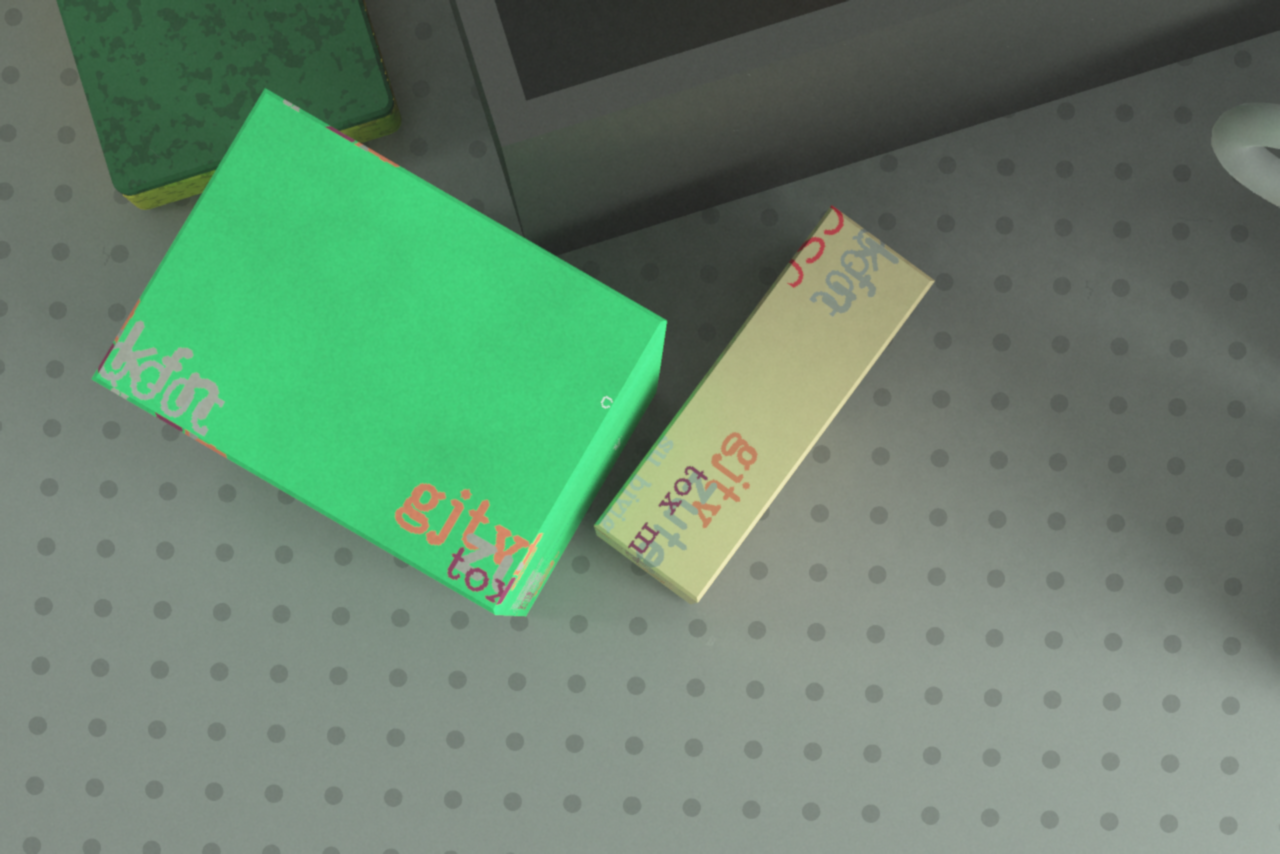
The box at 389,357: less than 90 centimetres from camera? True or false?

true

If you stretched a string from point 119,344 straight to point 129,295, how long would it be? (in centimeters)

That's roughly 17.1 centimetres.

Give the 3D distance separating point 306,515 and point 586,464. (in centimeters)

Around 16.6 centimetres, point to point.

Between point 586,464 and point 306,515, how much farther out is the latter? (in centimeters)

Roughly 14.9 centimetres farther from the camera.

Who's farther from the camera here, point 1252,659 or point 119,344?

point 1252,659

